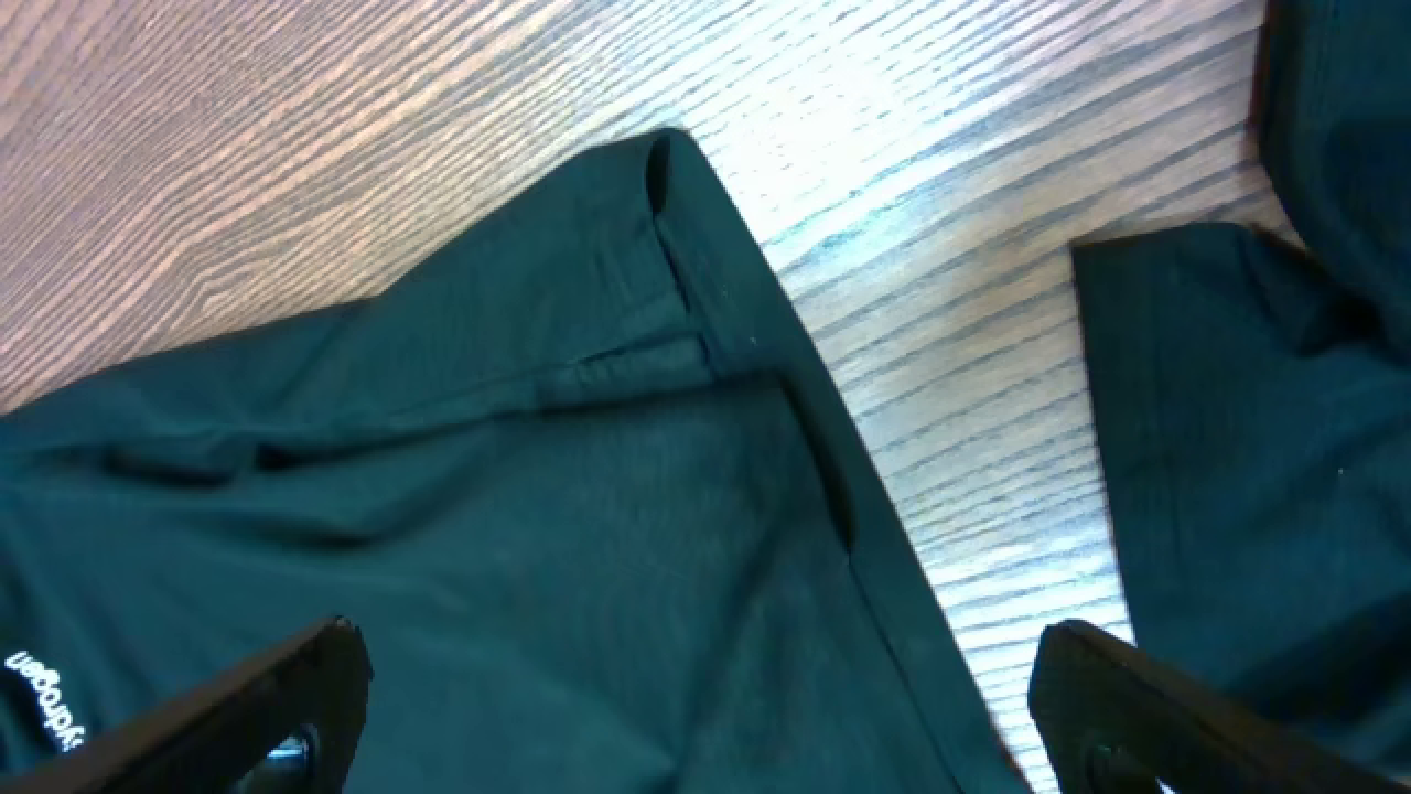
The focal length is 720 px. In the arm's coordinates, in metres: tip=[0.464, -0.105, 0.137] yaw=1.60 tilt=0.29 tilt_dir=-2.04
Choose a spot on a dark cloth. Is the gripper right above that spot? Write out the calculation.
Dark cloth: at (1246, 331)
Where the gripper would land: (816, 382)
Gap right in the picture: about 0.113 m
Gap up in the picture: about 0.023 m
Picture right, in the arm's axes = (cos(yaw), sin(yaw)) = (cos(1.60), sin(1.60)) = (-0.029, 1.000)
Picture up, in the arm's axes = (-sin(yaw), cos(yaw)) = (-1.000, -0.029)
Move = gap right * picture right + gap up * picture up = 0.113 * (-0.029, 1.000) + 0.023 * (-1.000, -0.029) = (-0.026, 0.112) m
Goal = tip + move = (0.464, -0.105) + (-0.026, 0.112) = (0.438, 0.007) m
Distance to move = sqrt((-0.026)^2 + 0.112^2) = 0.115 m
Lined up (within 0.02 m)? 0.115 >= 0.02, so no
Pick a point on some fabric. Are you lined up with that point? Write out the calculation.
Fabric: at (521, 462)
Where the gripper would land: (816, 382)
Gap right in the picture: about -0.105 m
Gap up in the picture: about -0.038 m
Picture right, in the arm's axes = (cos(yaw), sin(yaw)) = (cos(1.60), sin(1.60)) = (-0.029, 1.000)
Picture up, in the arm's axes = (-sin(yaw), cos(yaw)) = (-1.000, -0.029)
Move = gap right * picture right + gap up * picture up = -0.105 * (-0.029, 1.000) + (-0.038) * (-1.000, -0.029) = (0.041, -0.104) m
Goal = tip + move = (0.464, -0.105) + (0.041, -0.104) = (0.505, -0.209) m
Distance to move = sqrt(0.041^2 + (-0.104)^2) = 0.112 m
Lined up (within 0.02 m)? 0.112 >= 0.02, so no
